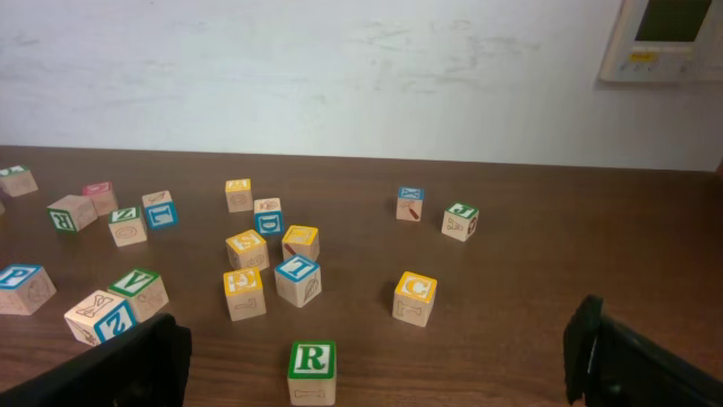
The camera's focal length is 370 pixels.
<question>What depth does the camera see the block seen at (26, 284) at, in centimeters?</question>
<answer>30.9 cm</answer>
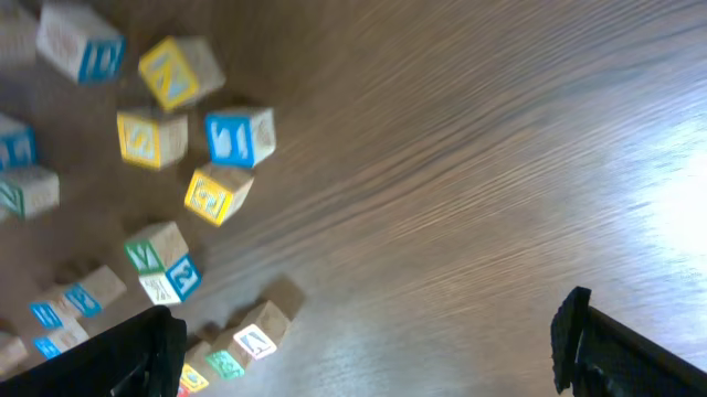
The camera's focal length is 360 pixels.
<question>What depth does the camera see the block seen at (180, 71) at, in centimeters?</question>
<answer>20.6 cm</answer>
